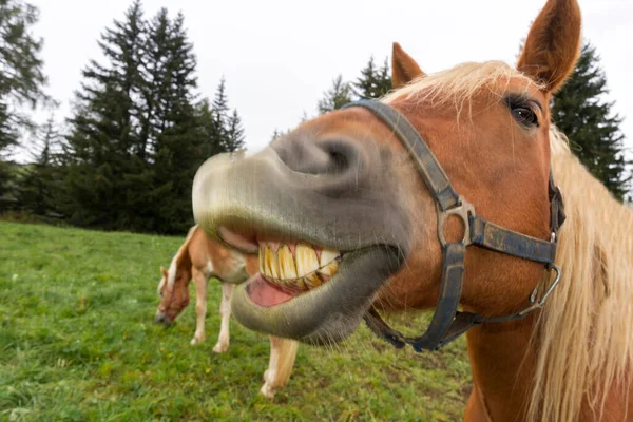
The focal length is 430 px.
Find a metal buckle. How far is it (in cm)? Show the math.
Position in the image: (547, 294)
Edges: (523, 314), (559, 267)
Size in the image = √((559 - 523)² + (314 - 267)²) = 59 px
Actual size ≈ 8.0 cm
Depth = focal length × actual size / size in the image = 430 × 8.0 / 59 = 58.3 cm
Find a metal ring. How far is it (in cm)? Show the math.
Position in the image: (462, 214)
Edges: (442, 246), (466, 200)
Size in the image = √((466 - 442)² + (246 - 200)²) = 52 px
Actual size ≈ 5.9 cm
Depth = focal length × actual size / size in the image = 430 × 5.9 / 52 = 48.8 cm
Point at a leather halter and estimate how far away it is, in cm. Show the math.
Position in the image: (457, 250)
Edges: (394, 109), (486, 322)
Size in the image = √((486 - 394)² + (322 - 109)²) = 232 px
Actual size ≈ 27.4 cm
Depth = focal length × actual size / size in the image = 430 × 27.4 / 232 = 50.8 cm
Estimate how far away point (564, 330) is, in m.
0.61
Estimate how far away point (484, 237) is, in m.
0.51
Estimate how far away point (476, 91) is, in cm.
56.6
